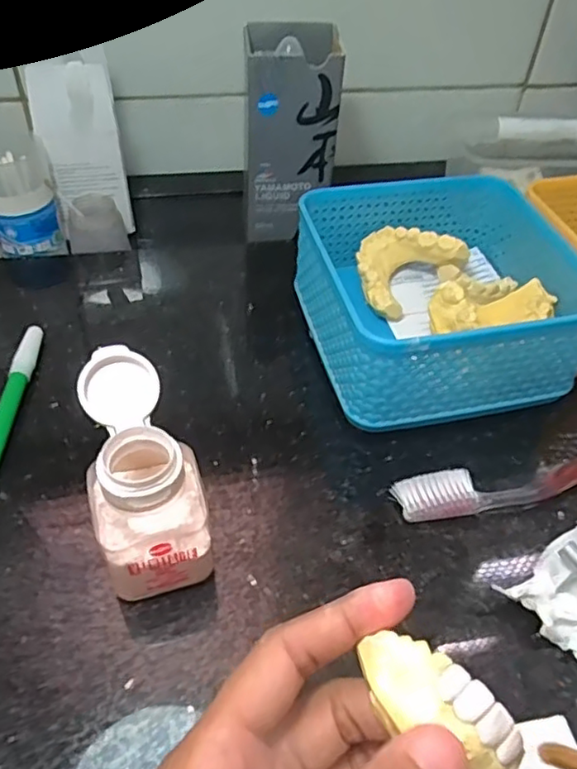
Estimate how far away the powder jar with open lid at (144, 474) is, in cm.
24.2
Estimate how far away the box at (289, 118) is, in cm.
39.4
